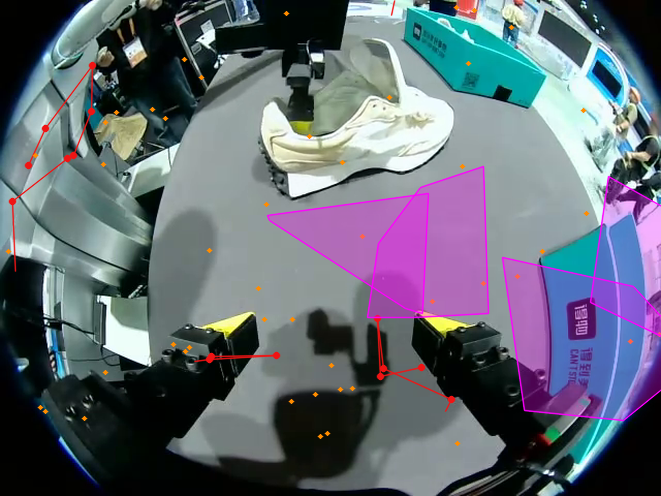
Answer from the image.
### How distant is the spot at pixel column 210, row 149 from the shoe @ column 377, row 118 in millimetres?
~307 mm.

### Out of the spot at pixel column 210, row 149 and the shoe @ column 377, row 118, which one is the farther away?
The spot at pixel column 210, row 149.

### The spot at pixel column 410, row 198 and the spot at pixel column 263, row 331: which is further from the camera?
The spot at pixel column 410, row 198.

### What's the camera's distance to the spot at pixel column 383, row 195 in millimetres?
~276 mm.

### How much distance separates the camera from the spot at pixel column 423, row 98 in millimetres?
~225 mm.

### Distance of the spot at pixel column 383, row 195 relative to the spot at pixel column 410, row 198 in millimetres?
~36 mm.

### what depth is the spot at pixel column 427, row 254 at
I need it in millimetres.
~246 mm.

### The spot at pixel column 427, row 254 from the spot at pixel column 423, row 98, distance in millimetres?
~201 mm.

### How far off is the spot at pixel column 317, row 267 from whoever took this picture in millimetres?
~250 mm.

